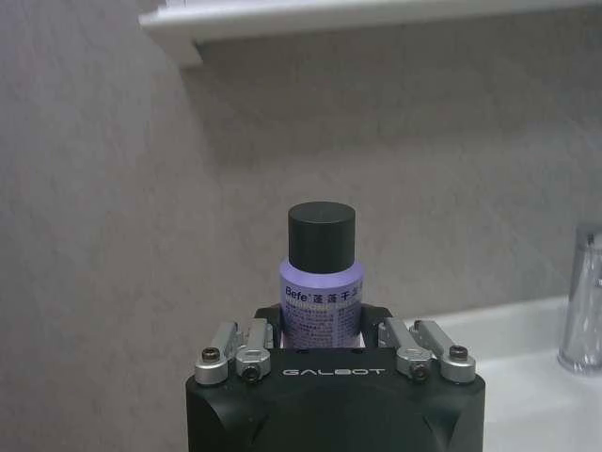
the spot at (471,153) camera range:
490 mm
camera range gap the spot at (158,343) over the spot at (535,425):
81 mm
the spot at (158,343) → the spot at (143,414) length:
115 mm
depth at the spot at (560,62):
478 mm
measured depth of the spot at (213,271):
498 mm
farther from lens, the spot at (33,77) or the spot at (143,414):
the spot at (143,414)
